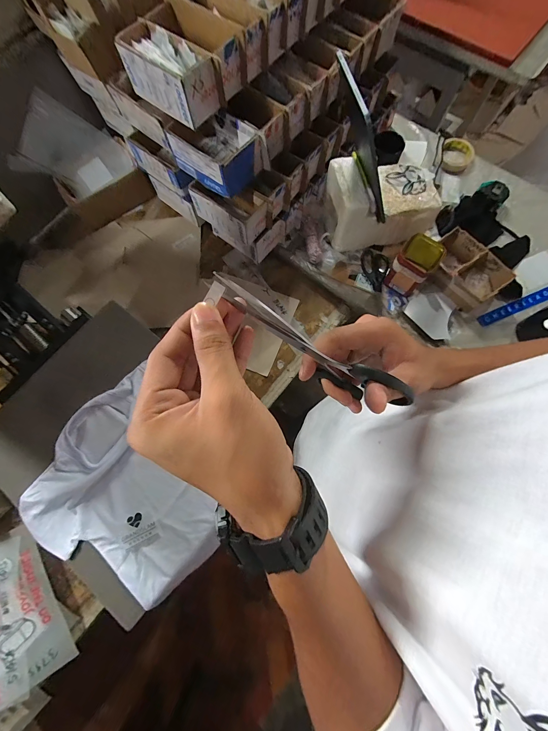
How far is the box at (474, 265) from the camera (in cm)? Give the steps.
Opposite edges: (440, 240), (495, 296)
Real span ≈ 18.7 cm
Span in the image = √((495 − 440)² + (296 − 240)²) = 78 px
Focal length ≈ 280 px
Depth = focal length × real span ÷ span in the image = 280 × 18.7 ÷ 78 = 67.1 cm
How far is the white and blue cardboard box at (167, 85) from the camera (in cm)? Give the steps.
Opposite edges: (115, 37), (220, 106)
Real span ≈ 22.2 cm
Span in the image = √((220 − 115)² + (106 − 37)²) = 126 px
Depth = focal length × real span ÷ span in the image = 280 × 22.2 ÷ 126 = 49.3 cm
